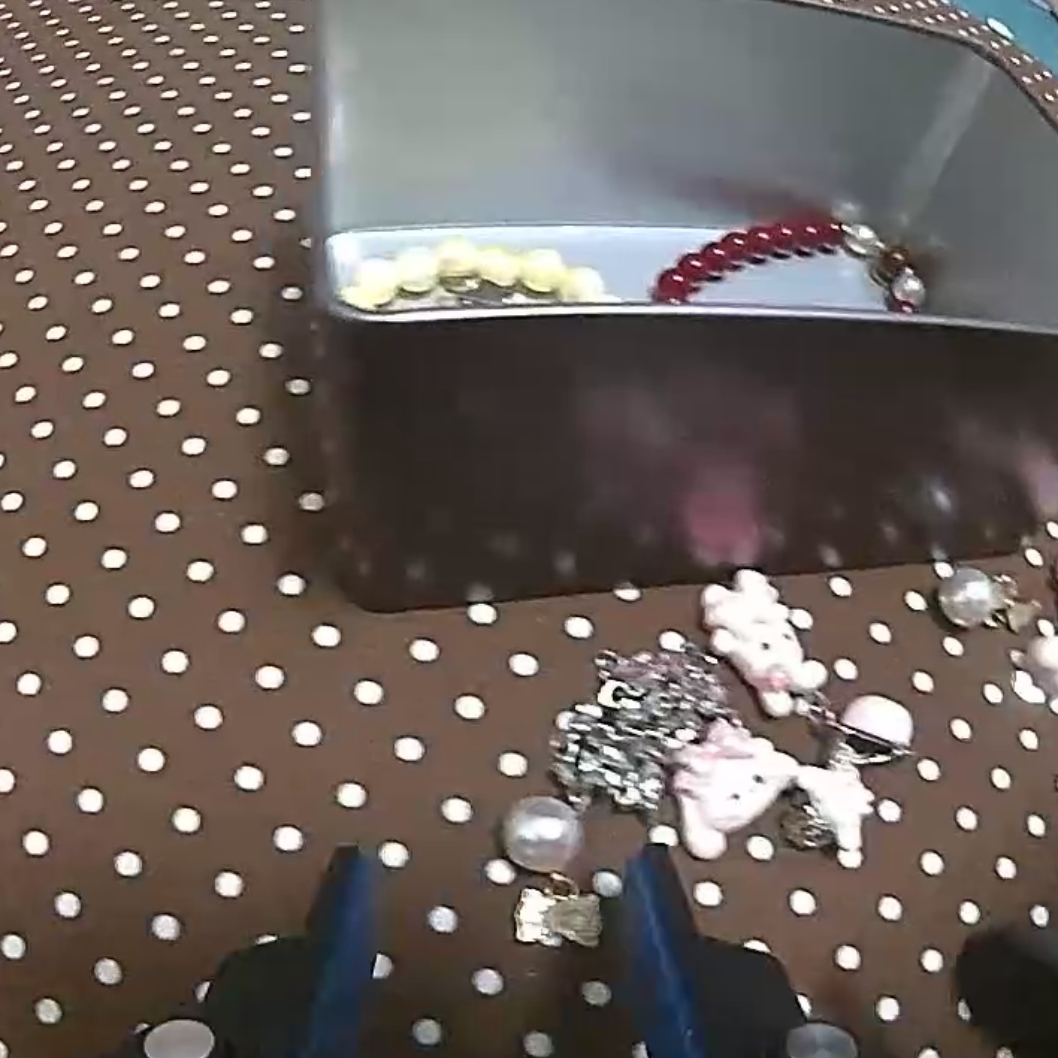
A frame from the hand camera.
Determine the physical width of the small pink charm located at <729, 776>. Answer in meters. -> That'd be about 0.020 m.
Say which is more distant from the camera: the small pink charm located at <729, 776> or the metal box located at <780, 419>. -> That's the small pink charm.
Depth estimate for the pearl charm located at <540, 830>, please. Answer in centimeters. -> 13.9 cm or so.
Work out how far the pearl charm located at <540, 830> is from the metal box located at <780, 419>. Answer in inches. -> About 2.8 in.
